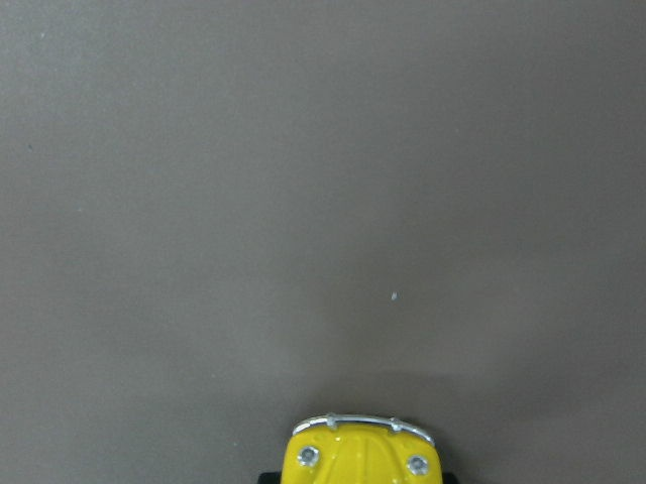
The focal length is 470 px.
Camera distance of pixel column 562, row 229? A rough figure will do. Say it as you would aloud. One hundred forty-one millimetres.
Depth reading at pixel column 425, row 232? A rough figure will do. Say it as you would aloud. One hundred forty-four millimetres.
What's the distance to pixel column 525, row 134 from the camera position? A rough figure will do. Say it as you would aloud. One hundred thirty-eight millimetres.
Work out how far pixel column 8, row 313 is from the camera's viewpoint. A rough figure will do. Say it as you would aloud. One hundred fifty-seven millimetres.
Tell me the distance from the viewpoint to pixel column 202, row 71. A rough figure will do. Say it as you would aloud. One hundred forty-two millimetres.
Tell me how far into the scene pixel column 554, row 76 sits, measured from the camera. A rough figure will do. Say it as you would aloud. One hundred thirty-five millimetres.
From pixel column 202, row 71, how far is pixel column 562, row 229? A rough figure will do. Say it as you would aloud. One hundred nineteen millimetres.
